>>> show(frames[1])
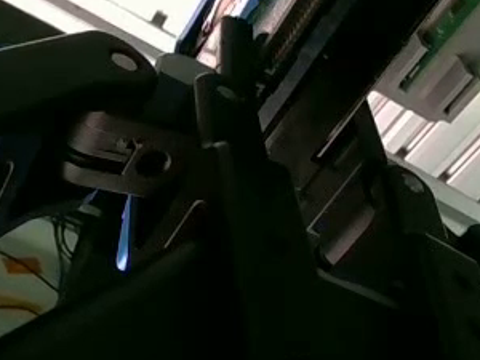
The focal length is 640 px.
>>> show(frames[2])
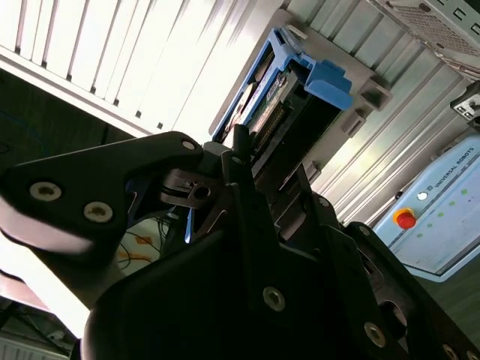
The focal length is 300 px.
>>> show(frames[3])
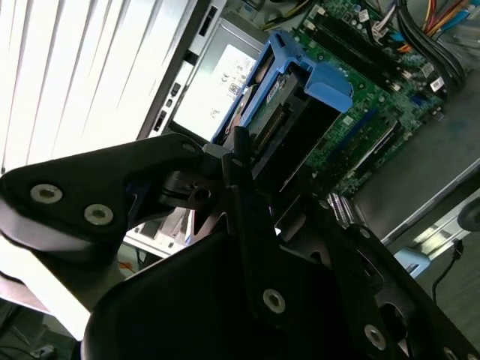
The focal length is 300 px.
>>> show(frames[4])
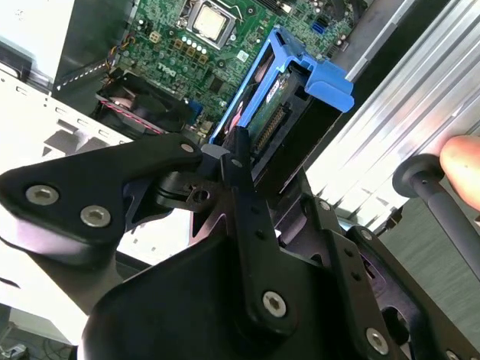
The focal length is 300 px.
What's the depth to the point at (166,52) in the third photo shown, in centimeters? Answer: 44.0 cm
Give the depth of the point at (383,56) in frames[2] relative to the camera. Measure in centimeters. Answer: 42.5 cm
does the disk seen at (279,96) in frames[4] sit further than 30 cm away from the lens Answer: no
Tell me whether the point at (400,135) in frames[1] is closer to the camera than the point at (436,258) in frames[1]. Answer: no
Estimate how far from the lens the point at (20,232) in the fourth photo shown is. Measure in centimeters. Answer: 6.4 cm
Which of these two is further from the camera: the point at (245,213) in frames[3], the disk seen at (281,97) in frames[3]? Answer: the disk seen at (281,97) in frames[3]
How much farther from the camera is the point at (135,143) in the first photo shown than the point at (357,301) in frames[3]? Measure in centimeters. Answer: 3.7 cm
